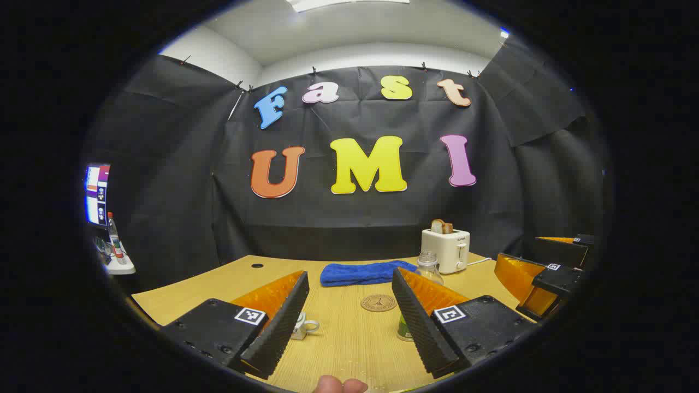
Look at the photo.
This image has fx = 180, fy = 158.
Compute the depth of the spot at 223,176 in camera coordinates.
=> 80.2 cm
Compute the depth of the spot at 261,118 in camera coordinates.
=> 88.2 cm
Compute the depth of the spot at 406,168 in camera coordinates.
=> 74.3 cm
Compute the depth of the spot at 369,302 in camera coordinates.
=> 37.2 cm
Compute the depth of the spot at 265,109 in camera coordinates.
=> 88.9 cm
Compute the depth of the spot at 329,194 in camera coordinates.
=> 77.7 cm
